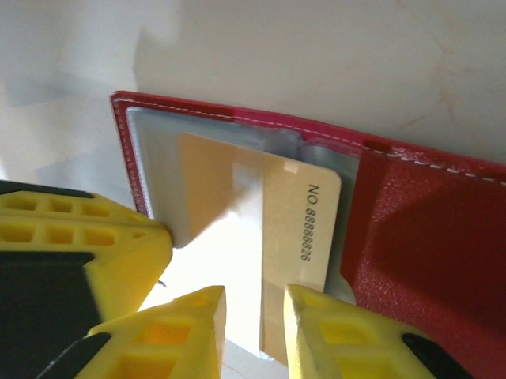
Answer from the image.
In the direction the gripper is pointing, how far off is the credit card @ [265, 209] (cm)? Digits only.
0.9
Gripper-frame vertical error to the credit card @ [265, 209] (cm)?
2.6 up
